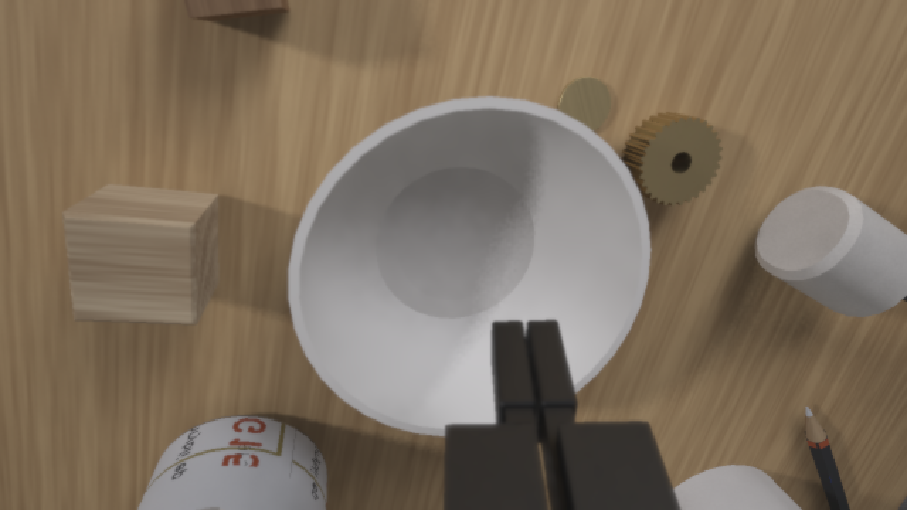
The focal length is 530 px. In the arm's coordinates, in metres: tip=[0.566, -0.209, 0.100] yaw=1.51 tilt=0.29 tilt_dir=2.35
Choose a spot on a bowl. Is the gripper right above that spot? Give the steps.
Bowl: pixel (464, 257)
Spot straight below the gripper: (458, 231)
Gap right in the image ≈ 0.002 m
Gap up in the image ≈ -0.011 m
Image right, in the arm's axes = (cos(yaw), sin(yaw)) = (cos(1.51), sin(1.51)) = (0.061, 0.998)
Image up, in the arm's axes = (-sin(yaw), cos(yaw)) = (-0.998, 0.061)
Move = gap right × image right + gap up × image up = 0.002 × (0.061, 0.998) + (-0.011) × (-0.998, 0.061) = (0.011, 0.001) m
Goal = tip + move = (0.566, -0.209) + (0.011, 0.001) = (0.577, -0.208) m
Length of the move = √(0.011² + 0.001²) = 0.011 m
Lined up (within 0.02 m)? 0.011 < 0.02, so yes
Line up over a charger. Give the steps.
Charger: pixel (835, 251)
Spot straight below the gripper: (458, 231)
Gap right in the image ≈ 0.129 m
Gap up in the image ≈ -0.008 m
Image right, in the arm's axes = (cos(yaw), sin(yaw)) = (cos(1.51), sin(1.51)) = (0.061, 0.998)
Image up, in the arm's axes = (-sin(yaw), cos(yaw)) = (-0.998, 0.061)
Move = gap right × image right + gap up × image up = 0.129 × (0.061, 0.998) + (-0.008) × (-0.998, 0.061) = (0.016, 0.128) m
Goal = tip + move = (0.566, -0.209) + (0.016, 0.128) = (0.582, -0.081) m
Length of the move = √(0.016² + 0.128²) = 0.129 m
Lined up before the move (within 0.02 m)? 0.129 ≥ 0.02, so no
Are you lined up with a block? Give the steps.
Block: pixel (142, 255)
Spot straight below the gripper: (458, 231)
Gap right in the image ≈ -0.095 m
Gap up in the image ≈ 0.011 m (as if seen from straight overhead; perspective puts the point's pixel below the landing spot)
Image right, in the arm's axes = (cos(yaw), sin(yaw)) = (cos(1.51), sin(1.51)) = (0.061, 0.998)
Image up, in the arm's axes = (-sin(yaw), cos(yaw)) = (-0.998, 0.061)
Move = gap right × image right + gap up × image up = -0.095 × (0.061, 0.998) + 0.011 × (-0.998, 0.061) = (-0.017, -0.094) m
Goal = tip + move = (0.566, -0.209) + (-0.017, -0.094) = (0.549, -0.303) m
Length of the move = √((-0.017)² + (-0.094)²) = 0.096 m
Lined up (within 0.02 m)? 0.096 ≥ 0.02, so no
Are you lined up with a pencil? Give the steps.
Pencil: pixel (825, 462)
Spot straight below the gripper: (458, 231)
Gap right in the image ≈ 0.189 m
Gap up in the image ≈ -0.143 m
Image right, in the arm's axes = (cos(yaw), sin(yaw)) = (cos(1.51), sin(1.51)) = (0.061, 0.998)
Image up, in the arm's axes = (-sin(yaw), cos(yaw)) = (-0.998, 0.061)
Move = gap right × image right + gap up × image up = 0.189 × (0.061, 0.998) + (-0.143) × (-0.998, 0.061) = (0.154, 0.180) m
Goal = tip + move = (0.566, -0.209) + (0.154, 0.180) = (0.720, -0.029) m
Length of the move = √(0.154² + 0.180²) = 0.237 m
Lined up (within 0.02 m)? 0.237 ≥ 0.02, so no
